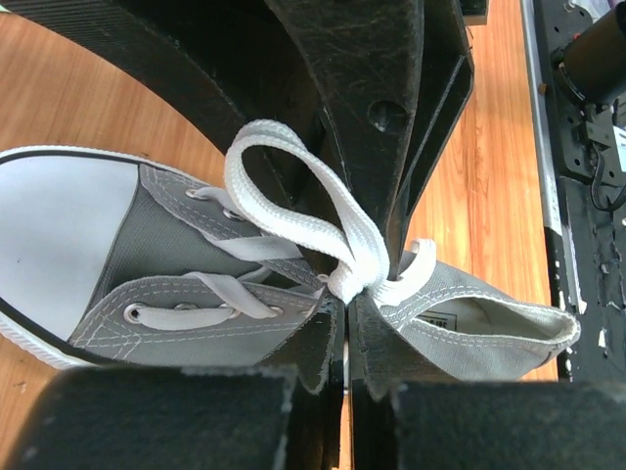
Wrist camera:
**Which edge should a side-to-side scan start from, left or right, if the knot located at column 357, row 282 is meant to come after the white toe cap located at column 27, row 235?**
left

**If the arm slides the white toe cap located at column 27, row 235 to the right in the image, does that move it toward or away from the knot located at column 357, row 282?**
toward

